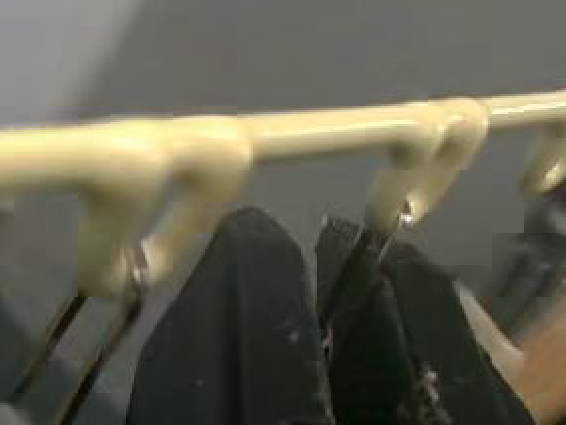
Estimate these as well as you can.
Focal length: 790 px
Depth estimate for point (421, 404), please. Use mm. Answer: About 69 millimeters
Depth estimate for point (423, 338), please. Use mm. Answer: About 76 millimeters
Depth estimate for point (140, 392), please. Use mm. Answer: About 72 millimeters
Depth estimate for point (202, 214), please. Use mm. Answer: About 82 millimeters
Depth estimate for point (349, 324), please. Use mm. Answer: About 83 millimeters
Depth estimate for point (391, 326), please. Use mm. Answer: About 77 millimeters
does point (212, 364) exceed 100 millimeters in distance from the camera
Answer yes or no. Answer: No
What is the distance between point (349, 324) and point (140, 392), measured point to point (mm)? Answer: About 23 millimeters
